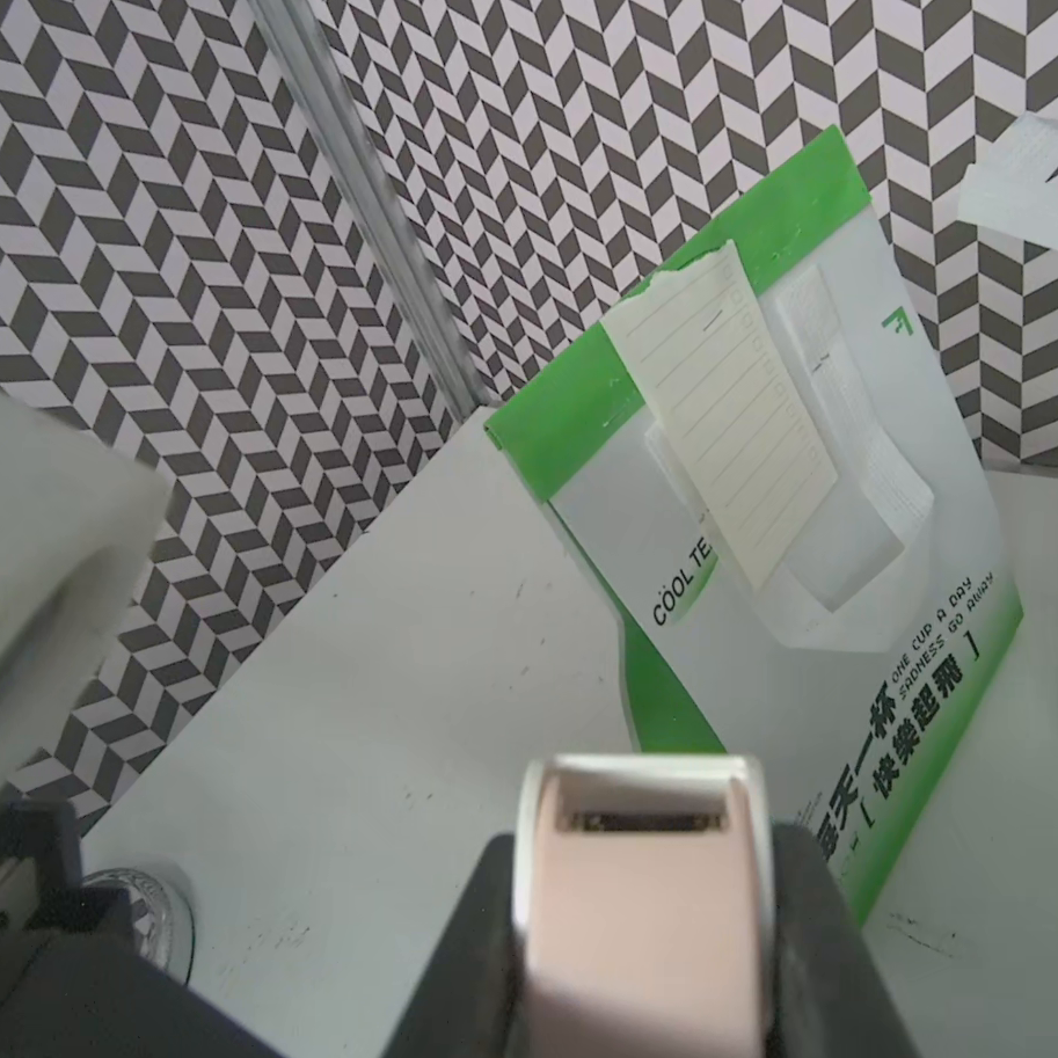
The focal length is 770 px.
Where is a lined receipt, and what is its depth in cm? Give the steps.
Location: (686, 330)
Opposite edges: (661, 271), (802, 527)
Apparent size = √((802 - 661)² + (527 - 271)²) = 292 px
True size ≈ 11.0 cm
Depth = focal length · true size / apparent size = 770 · 11.0 / 292 = 29.0 cm
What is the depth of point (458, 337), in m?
0.776
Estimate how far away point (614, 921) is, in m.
0.075
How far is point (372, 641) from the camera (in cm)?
56.0
